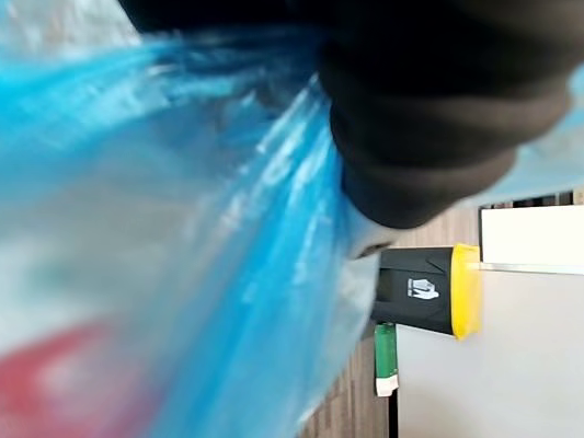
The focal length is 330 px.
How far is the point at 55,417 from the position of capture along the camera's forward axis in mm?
115

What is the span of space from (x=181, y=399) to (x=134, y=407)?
0.017 m

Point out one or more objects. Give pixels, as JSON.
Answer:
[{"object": "bunched blue bag", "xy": [242, 277]}]

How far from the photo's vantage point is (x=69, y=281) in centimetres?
13.2

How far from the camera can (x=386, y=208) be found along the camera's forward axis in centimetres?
7.2

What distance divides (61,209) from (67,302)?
36mm

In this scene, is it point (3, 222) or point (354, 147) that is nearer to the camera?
point (354, 147)

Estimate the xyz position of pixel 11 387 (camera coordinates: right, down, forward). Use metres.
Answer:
(-0.102, 0.061, 0.121)

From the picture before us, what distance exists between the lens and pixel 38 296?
0.131m

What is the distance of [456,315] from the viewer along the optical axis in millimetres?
1124

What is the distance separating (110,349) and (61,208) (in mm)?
57

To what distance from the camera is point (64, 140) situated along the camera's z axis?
4.82 inches

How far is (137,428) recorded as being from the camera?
110mm

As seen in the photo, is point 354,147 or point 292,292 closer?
point 354,147

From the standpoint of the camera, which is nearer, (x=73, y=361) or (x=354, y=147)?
(x=354, y=147)

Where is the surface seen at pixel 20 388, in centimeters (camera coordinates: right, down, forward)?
(-9.9, 6.2, 12.1)

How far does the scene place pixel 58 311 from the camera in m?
0.129

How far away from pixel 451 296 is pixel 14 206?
1213 millimetres
